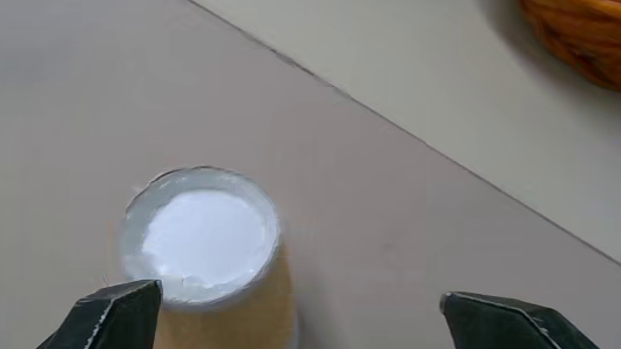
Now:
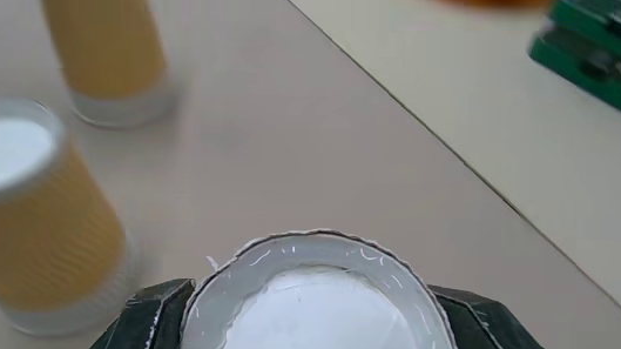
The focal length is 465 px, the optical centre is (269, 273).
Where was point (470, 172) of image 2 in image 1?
[278, 56]
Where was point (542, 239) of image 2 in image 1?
[343, 95]
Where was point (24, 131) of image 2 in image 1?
out of view
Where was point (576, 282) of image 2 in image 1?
[372, 122]
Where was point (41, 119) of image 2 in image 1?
out of view
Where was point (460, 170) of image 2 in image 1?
[270, 57]
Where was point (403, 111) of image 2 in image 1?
[214, 17]
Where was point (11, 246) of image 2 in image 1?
out of view
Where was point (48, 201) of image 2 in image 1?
out of view
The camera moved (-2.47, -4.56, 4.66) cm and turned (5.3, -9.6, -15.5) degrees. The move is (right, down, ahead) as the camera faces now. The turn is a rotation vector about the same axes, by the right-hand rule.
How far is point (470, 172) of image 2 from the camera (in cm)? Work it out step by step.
Match in image 1: (278, 56)
Lens distortion: small
Without the rotation = (278, 56) rotated by (-5.3, 9.6, 15.5) degrees = (406, 121)
Shift in x = 406 - 470 = -64 px
Pixels from centre = 406 - 269 = 137 px
Depth = (focal length × move right - pixels from centre × move ahead) / shift = (465 × (-2.47) - 137 × 4.66) / (-64) = (-1148.55 - 638.42) / (-64) = -1786.97 / (-64) = 27.9 cm
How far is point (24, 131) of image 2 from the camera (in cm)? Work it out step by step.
Match in image 1: out of view, so can't triangulate
Depth ≈ 17.5 cm
